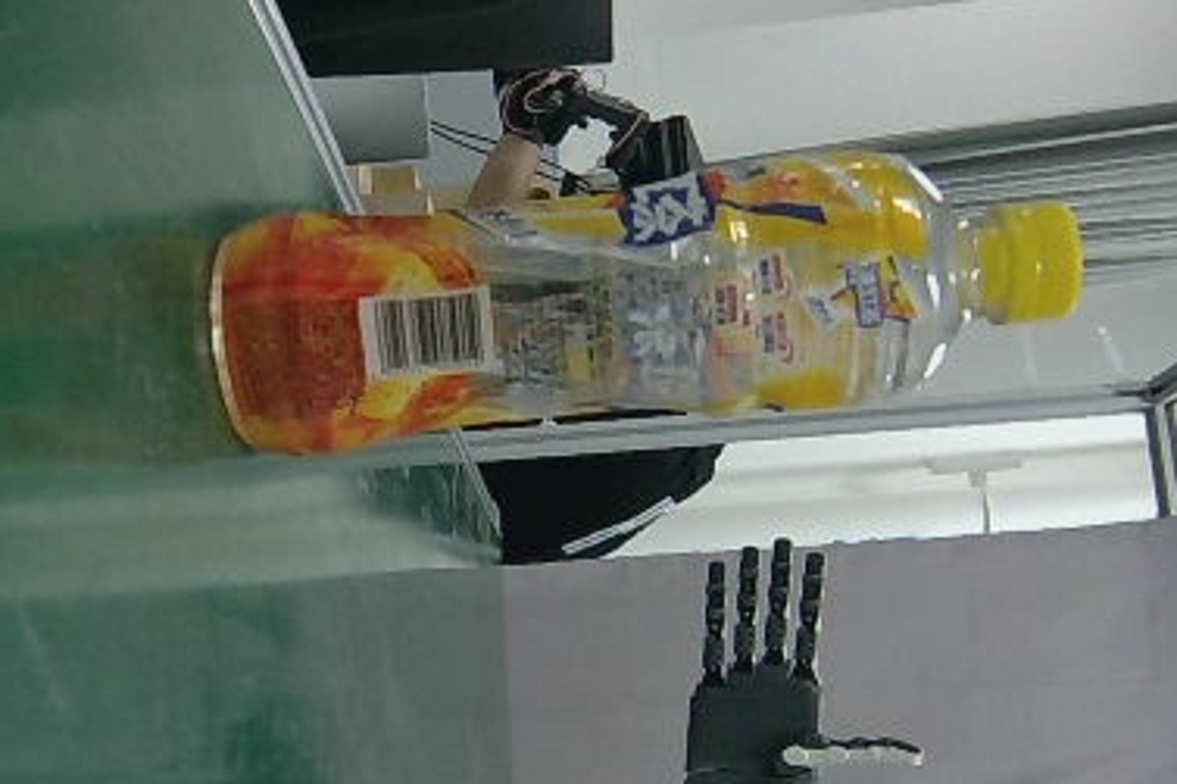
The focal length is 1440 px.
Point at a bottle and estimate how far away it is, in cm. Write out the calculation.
Location: (410, 345)
Edge pixels: (639, 187), (658, 408)
Apparent size = sqrt((658 - 639)^2 + (408 - 187)^2) = 222 px
Real size: about 6.4 cm
Distance from the camera = focal length * real size / apparent size = 1440 * 6.4 / 222 = 41.5 cm
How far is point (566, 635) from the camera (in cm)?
164.3
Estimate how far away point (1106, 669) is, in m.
1.548
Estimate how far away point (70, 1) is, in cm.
30.8
